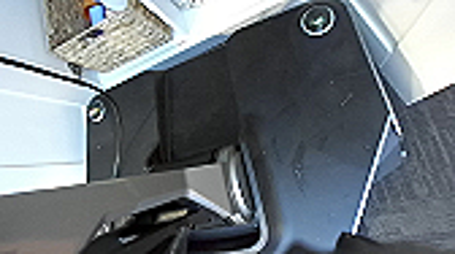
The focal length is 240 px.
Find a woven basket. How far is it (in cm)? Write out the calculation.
Pixel: (98, 47)
Opposite edges: (50, 36), (169, 36)
Span in pixels = 169 - 50 = 119 px
Real span ≈ 37.3 cm
Distance = focal length * real span / span in pixels = 240 * 37.3 / 119 = 75.2 cm
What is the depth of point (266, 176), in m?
0.404
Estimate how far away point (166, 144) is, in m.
0.523
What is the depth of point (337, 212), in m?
0.356
